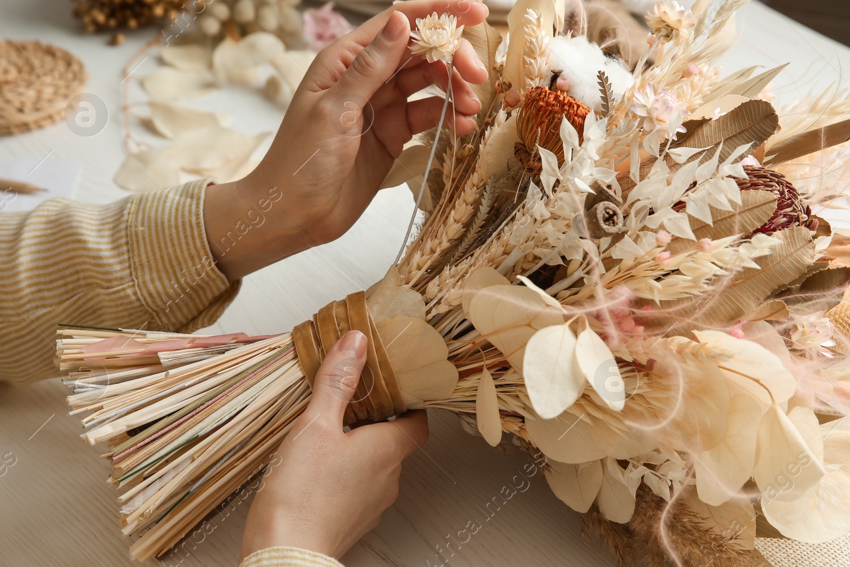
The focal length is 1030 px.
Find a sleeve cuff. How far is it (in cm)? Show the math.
Pixel: (176, 259)
Edge pixels: (160, 191), (192, 330)
Span in the image = sqrt((192 - 160)^2 + (330 - 191)^2) = 143 px
True span ≈ 8.7 cm
Distance from the camera = focal length * true span / span in the image = 1030 * 8.7 / 143 = 62.7 cm
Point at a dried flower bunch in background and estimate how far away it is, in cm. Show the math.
Pixel: (254, 8)
Edge pixels: (204, 9), (296, 7)
Span in the image = sqrt((296 - 204)^2 + (9 - 7)^2) = 92 px
True span ≈ 8.0 cm
Distance from the camera = focal length * true span / span in the image = 1030 * 8.0 / 92 = 89.6 cm
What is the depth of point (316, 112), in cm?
59.9
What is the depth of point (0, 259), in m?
0.619
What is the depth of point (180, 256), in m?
0.624
